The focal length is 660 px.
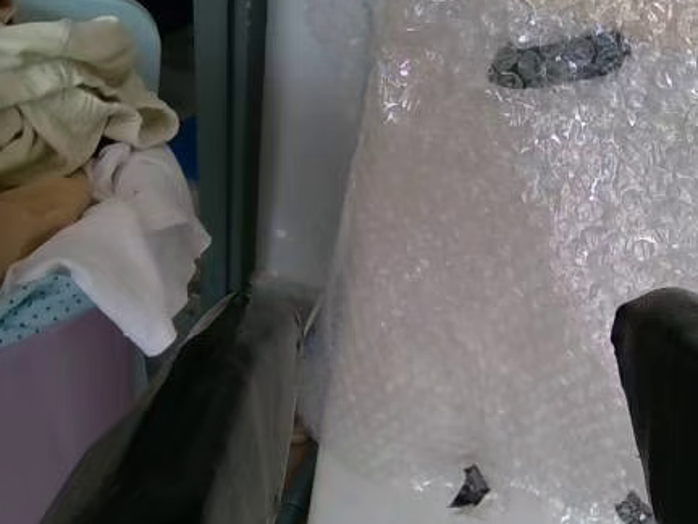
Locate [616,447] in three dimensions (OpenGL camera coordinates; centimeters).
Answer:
(13.4, -9.2, -31.5)

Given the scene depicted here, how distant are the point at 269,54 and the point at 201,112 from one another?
12.4cm

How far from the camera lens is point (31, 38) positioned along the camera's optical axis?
38.9 cm

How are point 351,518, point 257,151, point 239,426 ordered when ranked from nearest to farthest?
point 239,426, point 351,518, point 257,151

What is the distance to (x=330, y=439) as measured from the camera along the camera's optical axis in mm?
433

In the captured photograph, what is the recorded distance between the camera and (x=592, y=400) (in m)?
0.312

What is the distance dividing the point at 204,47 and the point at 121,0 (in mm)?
369

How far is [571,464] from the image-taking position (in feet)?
1.107

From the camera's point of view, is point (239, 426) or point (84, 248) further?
point (84, 248)

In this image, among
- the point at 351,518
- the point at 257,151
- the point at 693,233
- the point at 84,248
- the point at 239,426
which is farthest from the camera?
the point at 257,151

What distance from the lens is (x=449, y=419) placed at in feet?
1.197

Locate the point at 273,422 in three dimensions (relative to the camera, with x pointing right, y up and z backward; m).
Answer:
(-0.009, -0.020, -0.084)

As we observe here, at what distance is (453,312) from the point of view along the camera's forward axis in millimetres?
334

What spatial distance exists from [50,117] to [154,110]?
2.86 inches

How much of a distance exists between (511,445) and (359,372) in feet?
0.316

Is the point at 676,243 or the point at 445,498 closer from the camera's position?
the point at 676,243

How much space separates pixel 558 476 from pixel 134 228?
273 millimetres

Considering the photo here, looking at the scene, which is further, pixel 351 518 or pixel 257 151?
pixel 257 151

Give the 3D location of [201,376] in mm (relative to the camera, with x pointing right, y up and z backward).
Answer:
(-15, -12, -71)

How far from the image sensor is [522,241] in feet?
0.979

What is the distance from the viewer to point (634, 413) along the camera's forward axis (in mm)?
97

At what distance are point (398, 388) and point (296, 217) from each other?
0.679 metres

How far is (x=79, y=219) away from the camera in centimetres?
38.8
